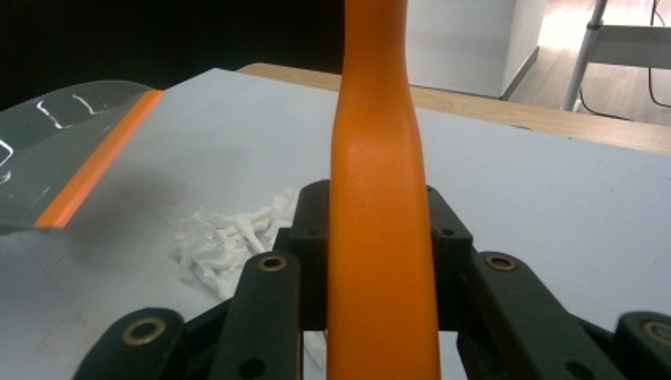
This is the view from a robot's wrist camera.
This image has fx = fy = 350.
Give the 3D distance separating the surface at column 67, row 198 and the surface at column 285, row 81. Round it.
Approximately 46 centimeters.
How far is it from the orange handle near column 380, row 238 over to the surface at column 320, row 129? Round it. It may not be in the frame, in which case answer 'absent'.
Approximately 36 centimeters.
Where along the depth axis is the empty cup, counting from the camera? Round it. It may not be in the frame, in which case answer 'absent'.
absent
